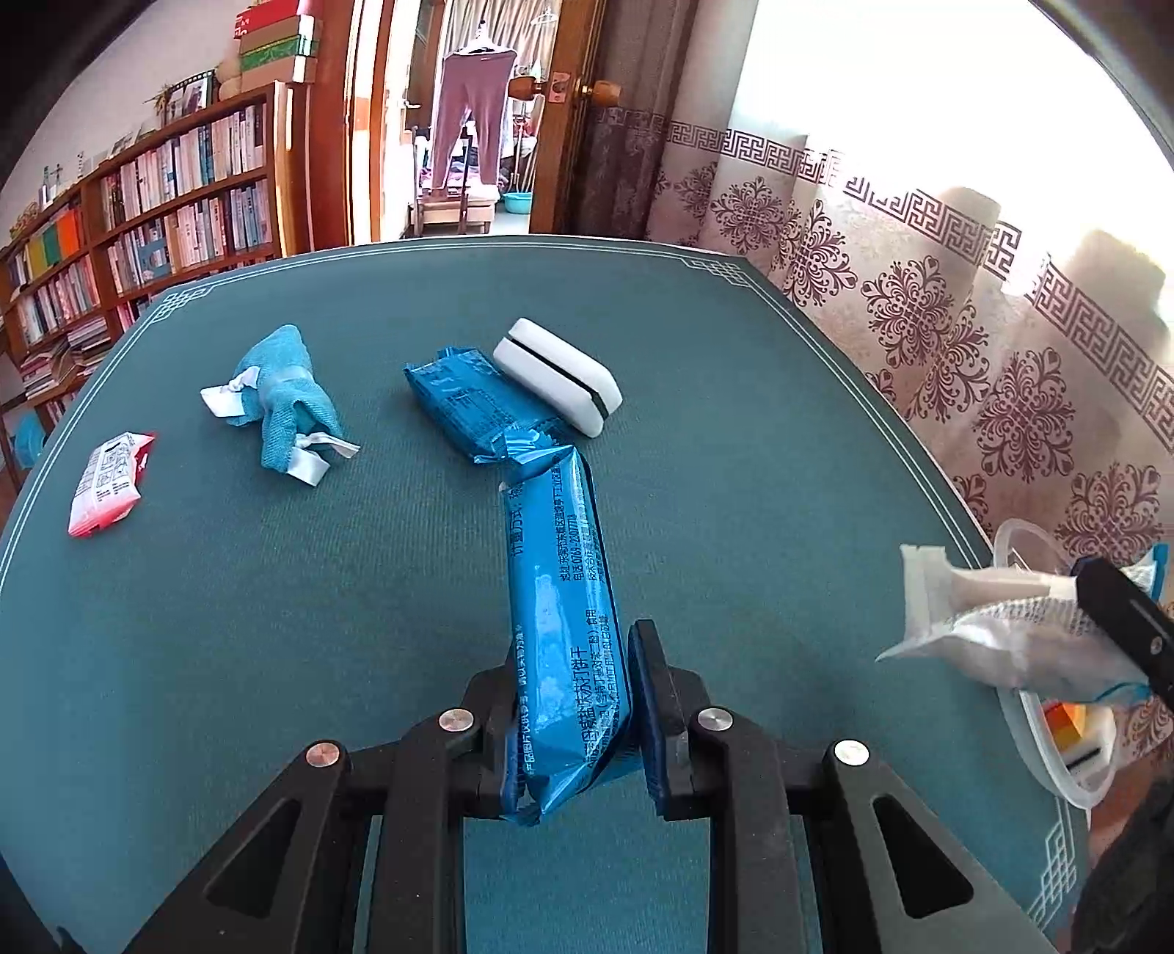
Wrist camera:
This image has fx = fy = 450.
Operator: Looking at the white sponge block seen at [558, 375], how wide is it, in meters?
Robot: 0.03 m
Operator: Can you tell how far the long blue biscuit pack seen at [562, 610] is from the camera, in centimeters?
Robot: 9 cm
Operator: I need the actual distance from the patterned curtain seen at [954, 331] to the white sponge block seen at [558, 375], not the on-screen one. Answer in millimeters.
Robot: 339 mm
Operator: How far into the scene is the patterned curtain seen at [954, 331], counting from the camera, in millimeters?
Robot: 263 mm
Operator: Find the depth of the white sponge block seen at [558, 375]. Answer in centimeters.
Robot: 21 cm
